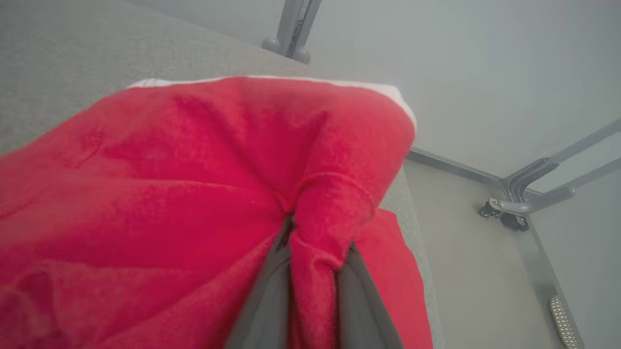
What's the range from the camera to the spot at <465, 96>?
1: 24 in
2: 35 in

1

Give the 3D distance separating the spot at <498, 93> and the spot at <554, 25>.
1: 3 in
2: 6 in
3: 10 in
4: 4 in

2

Estimate how far the spot at <173, 37> lies from the spot at <467, 111> in the physical scene.
1: 3 in
2: 6 in
3: 27 in
4: 13 in

3

Estimate depth: the spot at <498, 93>.
1: 68 in
2: 39 in
3: 23 in

3

At what distance from the camera does the spot at <554, 25> appear?
1: 10 in
2: 6 in
3: 17 in

3

Estimate the real-world distance between the spot at <465, 96> and the spot at <515, 26>.
1: 7 in
2: 3 in

1

How much distance separates the camera from the spot at <173, 37>?
1: 19 in
2: 10 in

2

